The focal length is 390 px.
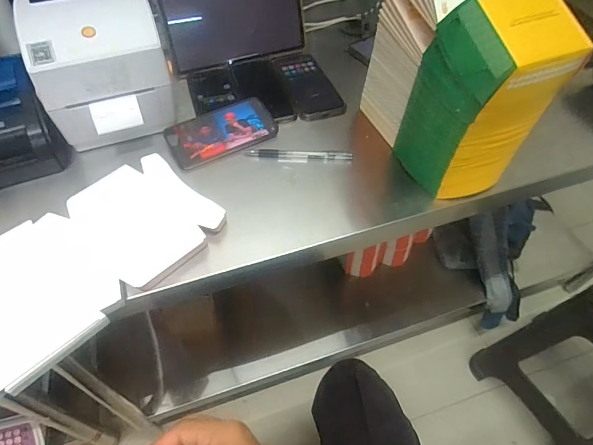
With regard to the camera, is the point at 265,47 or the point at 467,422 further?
the point at 467,422

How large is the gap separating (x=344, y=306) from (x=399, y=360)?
256 mm

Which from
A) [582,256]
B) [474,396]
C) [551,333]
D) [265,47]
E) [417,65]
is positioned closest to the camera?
[417,65]

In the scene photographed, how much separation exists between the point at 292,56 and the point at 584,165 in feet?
1.590

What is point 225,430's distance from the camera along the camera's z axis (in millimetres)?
336

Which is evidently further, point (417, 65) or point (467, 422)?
point (467, 422)

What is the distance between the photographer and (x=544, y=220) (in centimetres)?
141.6

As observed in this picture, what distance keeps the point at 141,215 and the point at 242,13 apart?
415 mm

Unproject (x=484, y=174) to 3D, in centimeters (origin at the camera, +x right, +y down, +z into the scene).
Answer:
(24.3, -6.3, 52.6)

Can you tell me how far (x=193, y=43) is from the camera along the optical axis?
66.5cm

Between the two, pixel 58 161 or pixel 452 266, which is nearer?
pixel 58 161

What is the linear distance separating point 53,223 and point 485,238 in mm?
1088

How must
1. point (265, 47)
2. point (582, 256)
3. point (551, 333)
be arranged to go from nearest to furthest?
point (265, 47) → point (551, 333) → point (582, 256)

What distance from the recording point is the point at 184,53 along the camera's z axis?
66.9cm

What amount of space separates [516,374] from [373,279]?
469mm

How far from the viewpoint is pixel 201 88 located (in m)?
0.657

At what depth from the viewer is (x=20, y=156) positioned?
1.652 ft

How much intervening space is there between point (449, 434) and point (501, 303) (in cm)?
42.0

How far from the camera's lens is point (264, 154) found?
1.901 feet

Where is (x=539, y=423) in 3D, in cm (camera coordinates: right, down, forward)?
(63.1, 52.5, 107.0)

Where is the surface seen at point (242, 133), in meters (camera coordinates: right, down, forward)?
(-0.084, -0.135, 0.590)

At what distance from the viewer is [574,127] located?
652mm

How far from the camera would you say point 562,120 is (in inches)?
25.81
